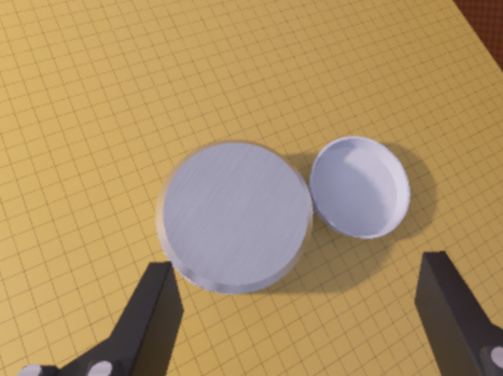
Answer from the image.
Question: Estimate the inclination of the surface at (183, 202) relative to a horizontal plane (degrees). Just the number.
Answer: 0

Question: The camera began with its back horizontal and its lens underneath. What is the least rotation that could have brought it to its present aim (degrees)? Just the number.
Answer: 17

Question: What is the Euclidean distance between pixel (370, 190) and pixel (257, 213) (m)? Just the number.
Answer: 0.09

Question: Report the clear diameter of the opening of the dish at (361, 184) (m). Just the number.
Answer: 0.07

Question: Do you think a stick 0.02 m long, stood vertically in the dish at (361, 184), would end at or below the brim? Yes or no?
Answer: No

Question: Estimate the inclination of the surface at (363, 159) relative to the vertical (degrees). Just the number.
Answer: 89

